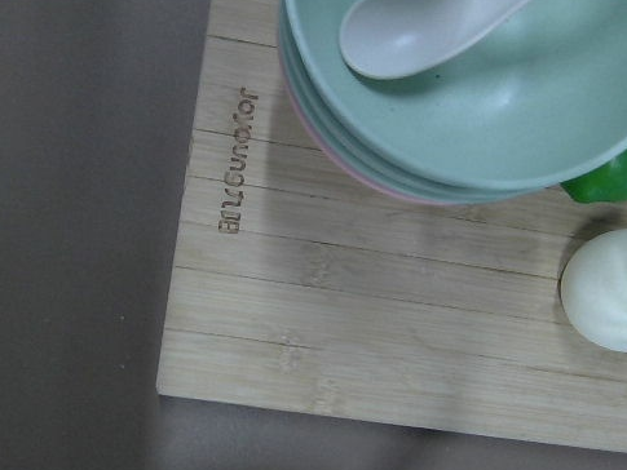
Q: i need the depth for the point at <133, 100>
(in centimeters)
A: Estimated at 30.2 cm.
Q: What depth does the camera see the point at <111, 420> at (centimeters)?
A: I'd estimate 30.7 cm.
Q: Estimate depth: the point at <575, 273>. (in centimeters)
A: Its depth is about 29.3 cm.
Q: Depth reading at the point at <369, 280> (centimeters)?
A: The camera is 29.9 cm from the point at <369, 280>.
